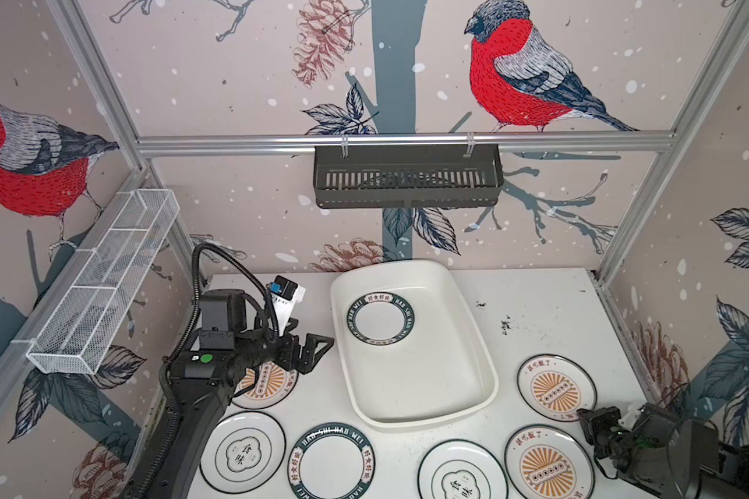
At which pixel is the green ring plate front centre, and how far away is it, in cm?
(331, 466), 88.2 cm
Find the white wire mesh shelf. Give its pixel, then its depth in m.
(76, 339), 0.709 m
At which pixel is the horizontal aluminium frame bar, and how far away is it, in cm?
(142, 141), 94.2 cm
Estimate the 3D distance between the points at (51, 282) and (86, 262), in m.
0.064
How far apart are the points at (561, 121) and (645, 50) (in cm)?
18.5
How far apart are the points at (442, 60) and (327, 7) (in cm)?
24.1
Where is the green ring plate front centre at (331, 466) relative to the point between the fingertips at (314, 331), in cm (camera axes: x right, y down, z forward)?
2.1, 28.5, 9.0
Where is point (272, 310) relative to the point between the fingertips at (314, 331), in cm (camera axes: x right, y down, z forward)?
-4.5, -3.8, -13.2
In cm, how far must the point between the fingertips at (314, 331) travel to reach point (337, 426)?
25.7
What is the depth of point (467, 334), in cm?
104.0
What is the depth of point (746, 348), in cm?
76.4
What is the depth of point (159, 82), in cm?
85.6
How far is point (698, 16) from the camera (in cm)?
76.7
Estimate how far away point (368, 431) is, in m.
0.918
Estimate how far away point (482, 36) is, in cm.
81.8
